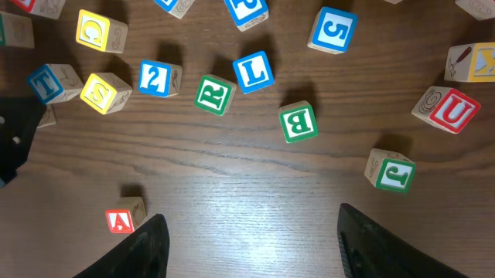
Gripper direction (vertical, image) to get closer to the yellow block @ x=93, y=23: up.
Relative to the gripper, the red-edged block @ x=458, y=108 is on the right.
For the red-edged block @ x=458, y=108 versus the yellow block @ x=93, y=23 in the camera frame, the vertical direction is down.
